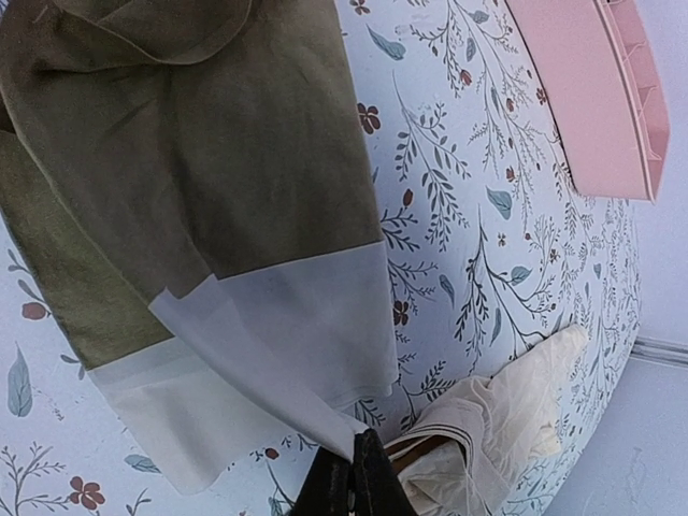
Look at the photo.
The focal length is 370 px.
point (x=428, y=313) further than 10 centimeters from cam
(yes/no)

Yes

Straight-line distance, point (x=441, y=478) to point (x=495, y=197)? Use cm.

That's roughly 18.8 centimeters.

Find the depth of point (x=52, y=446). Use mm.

The camera is 105 millimeters from point (x=52, y=446).

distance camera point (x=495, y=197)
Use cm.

Depth: 23.6 centimeters.

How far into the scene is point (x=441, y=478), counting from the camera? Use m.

0.191 meters from the camera.

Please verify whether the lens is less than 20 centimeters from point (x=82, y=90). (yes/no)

Yes

